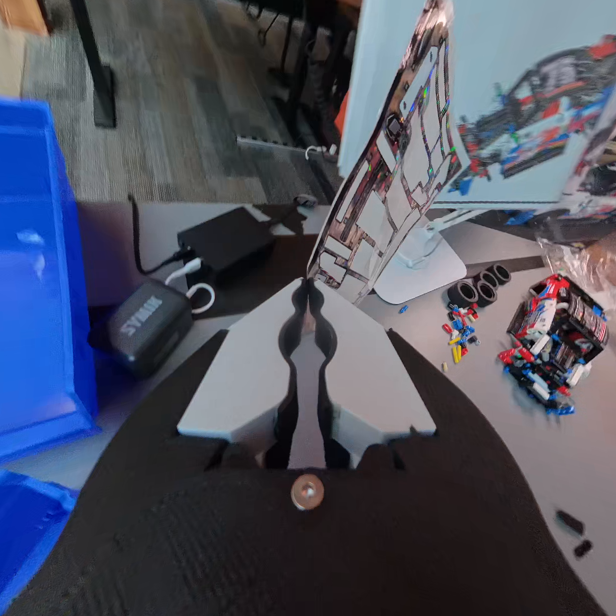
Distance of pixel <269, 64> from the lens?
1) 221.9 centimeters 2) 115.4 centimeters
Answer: 1)
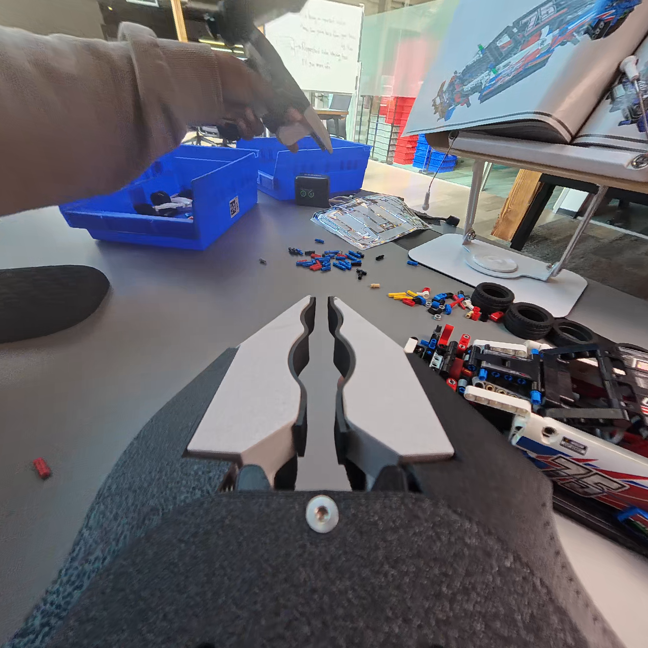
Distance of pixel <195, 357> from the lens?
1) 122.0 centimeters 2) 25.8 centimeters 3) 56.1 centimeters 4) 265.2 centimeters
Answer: 2)
